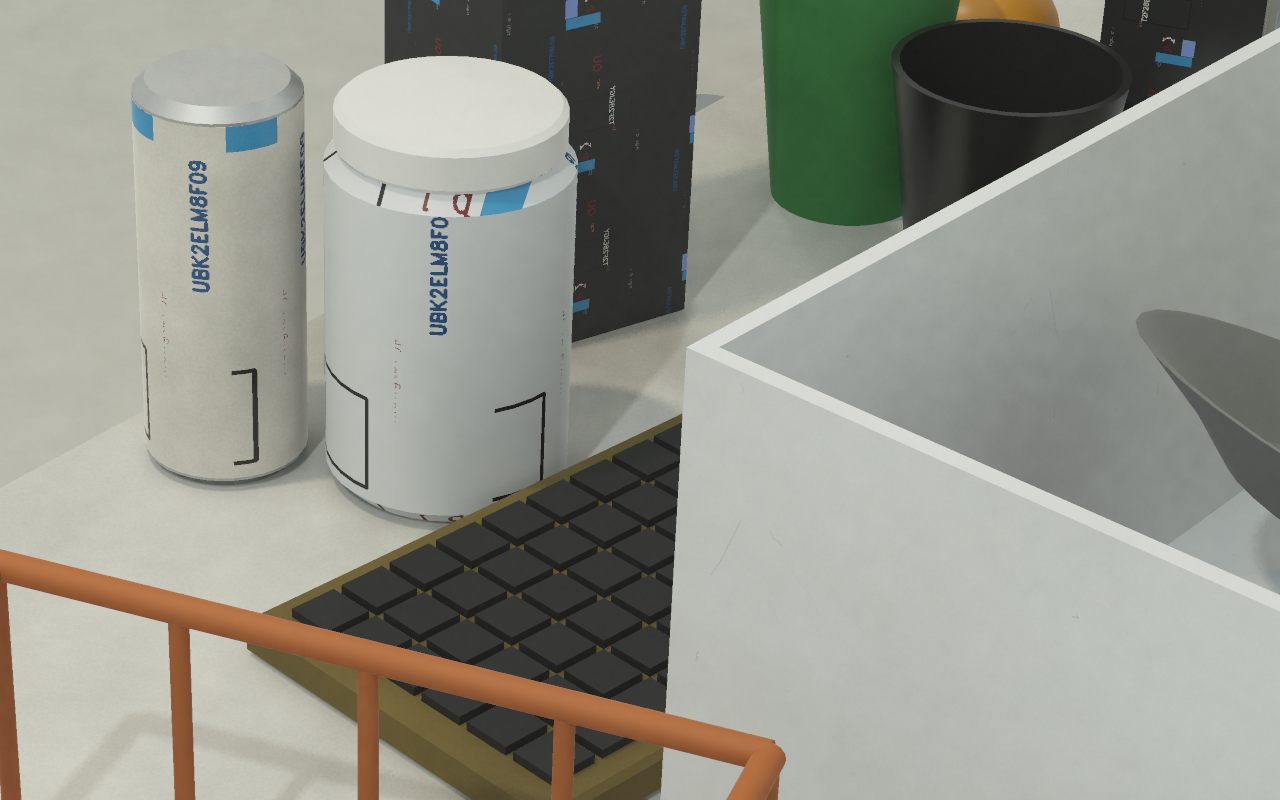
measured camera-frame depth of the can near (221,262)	97.4 cm
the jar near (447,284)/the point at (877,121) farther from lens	The point at (877,121)
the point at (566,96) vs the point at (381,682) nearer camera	The point at (381,682)
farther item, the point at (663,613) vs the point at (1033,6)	The point at (1033,6)
